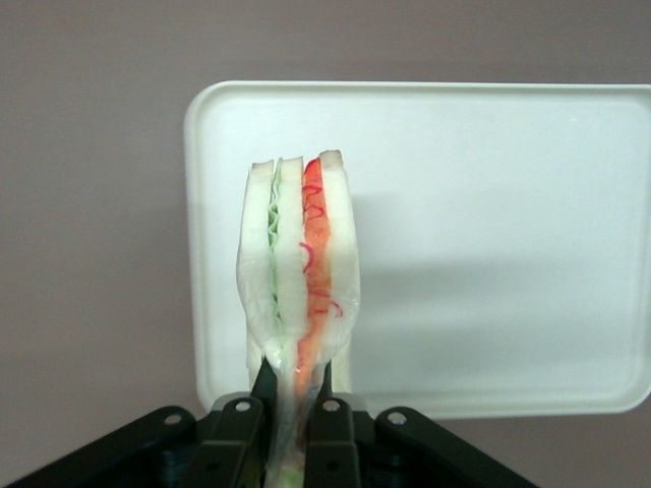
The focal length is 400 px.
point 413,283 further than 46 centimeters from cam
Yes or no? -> no
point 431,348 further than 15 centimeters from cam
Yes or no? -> yes
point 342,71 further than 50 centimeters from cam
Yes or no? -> no
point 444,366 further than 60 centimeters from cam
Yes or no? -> no
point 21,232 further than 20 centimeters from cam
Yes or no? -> yes
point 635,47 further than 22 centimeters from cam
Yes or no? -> yes
